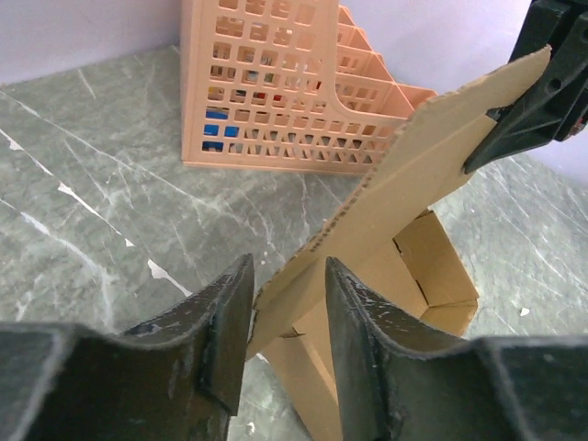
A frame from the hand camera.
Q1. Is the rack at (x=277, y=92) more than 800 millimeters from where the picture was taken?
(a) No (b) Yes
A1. a

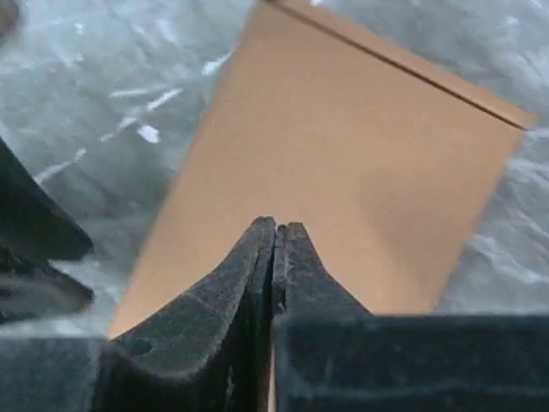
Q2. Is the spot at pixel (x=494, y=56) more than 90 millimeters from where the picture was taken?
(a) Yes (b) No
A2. a

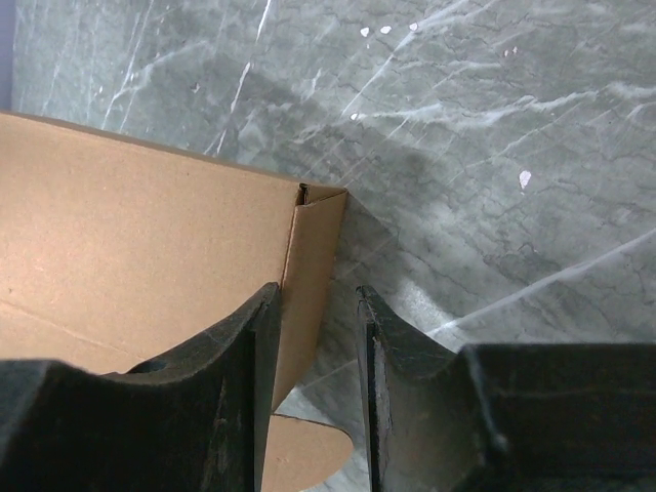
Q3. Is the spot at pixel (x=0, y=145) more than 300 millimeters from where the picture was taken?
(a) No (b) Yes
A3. a

